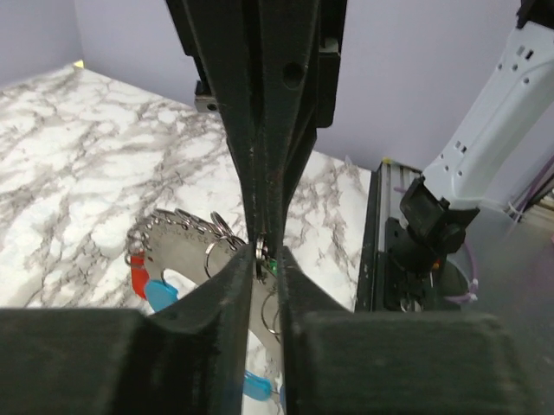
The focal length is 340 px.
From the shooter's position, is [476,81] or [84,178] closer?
[84,178]

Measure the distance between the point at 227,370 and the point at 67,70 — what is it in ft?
2.842

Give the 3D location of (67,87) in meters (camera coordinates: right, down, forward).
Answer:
(-0.429, -0.252, 0.681)

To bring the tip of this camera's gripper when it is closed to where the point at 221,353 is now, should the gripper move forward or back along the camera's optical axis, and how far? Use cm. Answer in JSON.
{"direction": "back", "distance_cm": 7.9}

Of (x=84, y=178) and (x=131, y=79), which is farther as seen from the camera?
(x=131, y=79)

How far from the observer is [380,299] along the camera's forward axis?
0.468 m

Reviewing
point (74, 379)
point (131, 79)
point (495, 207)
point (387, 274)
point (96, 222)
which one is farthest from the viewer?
point (131, 79)

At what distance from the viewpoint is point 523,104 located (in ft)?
1.081

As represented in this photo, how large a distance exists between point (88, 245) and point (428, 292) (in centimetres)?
46.5

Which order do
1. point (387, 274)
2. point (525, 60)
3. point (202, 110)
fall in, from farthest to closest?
point (387, 274)
point (525, 60)
point (202, 110)

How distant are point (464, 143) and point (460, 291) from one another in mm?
249

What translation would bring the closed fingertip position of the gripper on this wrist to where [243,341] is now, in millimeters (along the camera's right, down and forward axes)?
(-5, 23, -40)

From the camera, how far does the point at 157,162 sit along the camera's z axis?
1.872ft

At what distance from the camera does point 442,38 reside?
59.4 cm

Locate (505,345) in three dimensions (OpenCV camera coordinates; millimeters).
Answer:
(21, 13, 32)

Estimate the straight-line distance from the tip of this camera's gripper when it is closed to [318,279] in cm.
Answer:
33.2

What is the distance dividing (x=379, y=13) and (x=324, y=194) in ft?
1.101

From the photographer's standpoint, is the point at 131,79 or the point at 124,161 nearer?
the point at 124,161

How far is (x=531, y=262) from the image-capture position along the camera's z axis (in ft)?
1.997

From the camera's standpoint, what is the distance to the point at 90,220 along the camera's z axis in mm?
448

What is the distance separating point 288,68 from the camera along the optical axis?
12.8cm

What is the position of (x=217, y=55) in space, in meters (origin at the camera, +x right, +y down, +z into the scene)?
(-0.023, -0.058, 0.126)

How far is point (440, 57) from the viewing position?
0.612 metres

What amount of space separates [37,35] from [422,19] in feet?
2.414

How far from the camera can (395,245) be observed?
530 mm

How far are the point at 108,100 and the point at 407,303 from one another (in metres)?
0.666

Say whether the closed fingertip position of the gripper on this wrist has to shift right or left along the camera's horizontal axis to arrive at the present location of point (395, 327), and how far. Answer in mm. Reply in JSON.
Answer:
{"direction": "right", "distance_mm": 18}
